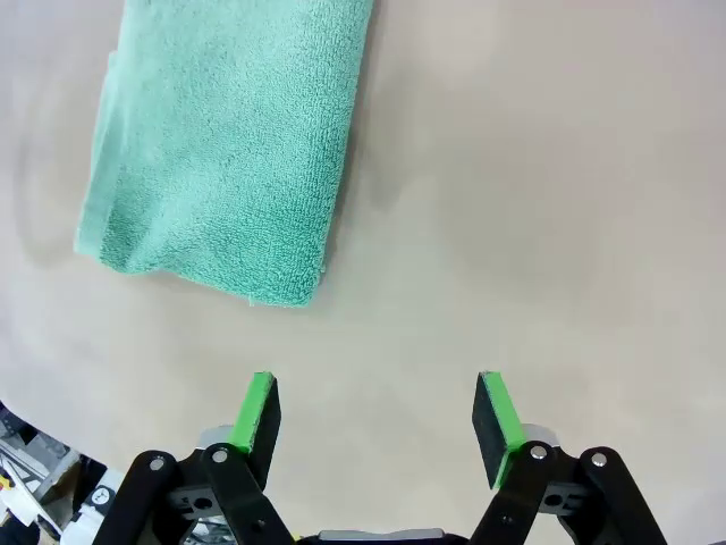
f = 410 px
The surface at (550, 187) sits 19.8 cm from the camera.
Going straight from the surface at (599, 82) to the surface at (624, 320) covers 14.0 cm.
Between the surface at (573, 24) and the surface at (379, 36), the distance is 10.2 cm.
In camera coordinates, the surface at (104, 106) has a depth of 23.1 cm.
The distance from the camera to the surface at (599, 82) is 16.8 cm.
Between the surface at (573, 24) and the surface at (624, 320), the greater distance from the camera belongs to the surface at (624, 320).
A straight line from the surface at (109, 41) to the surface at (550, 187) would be 30.5 cm long.
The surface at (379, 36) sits 18.6 cm from the camera.
